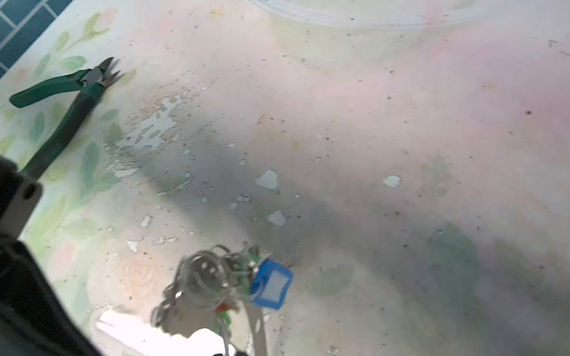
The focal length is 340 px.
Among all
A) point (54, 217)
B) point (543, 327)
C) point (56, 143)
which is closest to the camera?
point (543, 327)

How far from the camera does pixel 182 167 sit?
330 mm

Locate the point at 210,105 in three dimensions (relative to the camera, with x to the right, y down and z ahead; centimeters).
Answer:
(-8.2, -7.2, 35.5)

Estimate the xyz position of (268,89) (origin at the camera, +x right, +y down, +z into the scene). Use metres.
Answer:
(-0.019, -0.084, 0.347)

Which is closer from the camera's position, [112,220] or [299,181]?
[299,181]

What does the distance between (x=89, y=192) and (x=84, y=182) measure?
16mm

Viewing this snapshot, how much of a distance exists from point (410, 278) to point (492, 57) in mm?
187

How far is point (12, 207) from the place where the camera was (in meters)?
0.113

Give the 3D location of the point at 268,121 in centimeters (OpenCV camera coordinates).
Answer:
(-1.8, -5.1, 33.2)

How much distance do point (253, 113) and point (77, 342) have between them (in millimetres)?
261

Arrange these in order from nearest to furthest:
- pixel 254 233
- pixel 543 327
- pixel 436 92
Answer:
pixel 543 327, pixel 254 233, pixel 436 92

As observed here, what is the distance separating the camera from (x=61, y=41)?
473 millimetres

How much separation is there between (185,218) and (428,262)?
0.198 meters

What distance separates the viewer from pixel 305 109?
32.8cm

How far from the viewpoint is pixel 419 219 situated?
27.1 cm

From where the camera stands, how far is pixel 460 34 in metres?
0.327

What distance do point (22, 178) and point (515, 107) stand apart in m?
0.327

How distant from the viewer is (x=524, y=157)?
0.905 feet

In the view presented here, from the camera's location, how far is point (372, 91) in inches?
12.67

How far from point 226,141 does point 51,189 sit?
0.722 feet

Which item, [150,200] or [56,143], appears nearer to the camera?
[150,200]

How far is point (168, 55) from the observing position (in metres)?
0.401

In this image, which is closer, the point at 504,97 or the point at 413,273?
the point at 413,273
